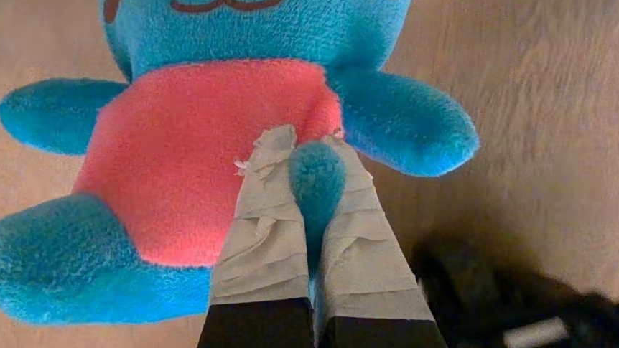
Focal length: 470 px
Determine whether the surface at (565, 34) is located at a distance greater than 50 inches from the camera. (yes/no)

no

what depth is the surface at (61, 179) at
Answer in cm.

48.4 centimetres

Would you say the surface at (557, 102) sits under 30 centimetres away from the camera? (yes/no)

no

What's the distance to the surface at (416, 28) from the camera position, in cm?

53.4 centimetres

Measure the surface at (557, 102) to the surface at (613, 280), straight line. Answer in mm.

435 millimetres

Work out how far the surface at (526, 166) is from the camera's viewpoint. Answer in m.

0.700 metres

